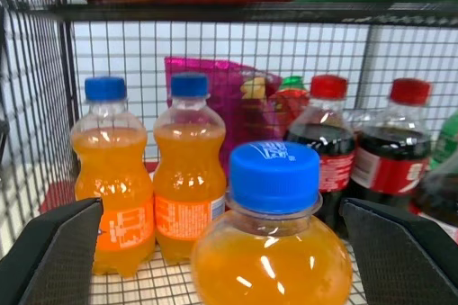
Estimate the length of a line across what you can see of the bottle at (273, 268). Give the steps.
Physical size ≈ 5.6 cm
Edges: (191, 267), (351, 270)
Apparent size = √((351 − 191)² + (270 − 267)²) = 160 px
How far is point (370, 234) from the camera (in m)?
0.088
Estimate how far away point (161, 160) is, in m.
0.284
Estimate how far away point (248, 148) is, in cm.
11.8
